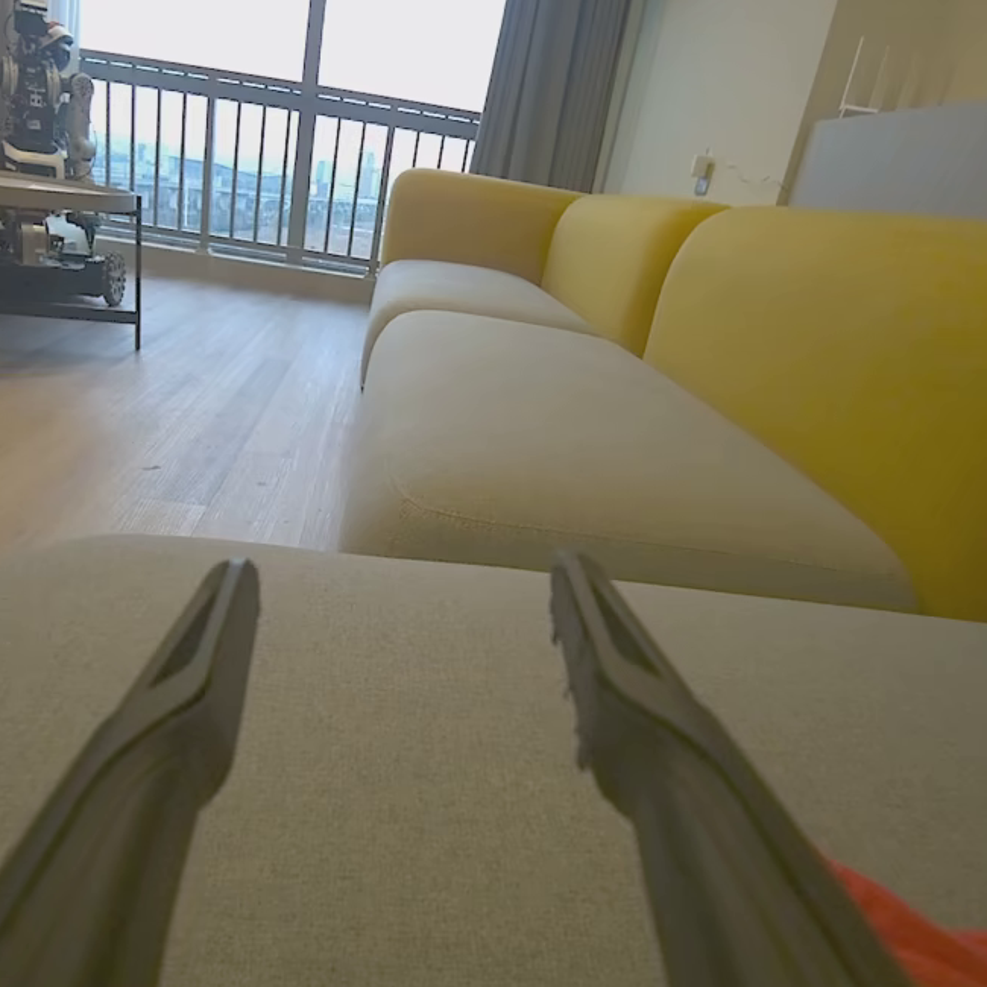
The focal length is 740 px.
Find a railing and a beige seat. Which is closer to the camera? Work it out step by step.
Railing: pixel (227, 143), depth: about 368.2 cm
Beige seat: pixel (538, 450), depth: about 80.3 cm
Compare the depths: 80.3 < 368.2
Closer to the camera: beige seat
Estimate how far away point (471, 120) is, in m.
3.596
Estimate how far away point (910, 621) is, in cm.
53.1
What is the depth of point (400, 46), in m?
3.514
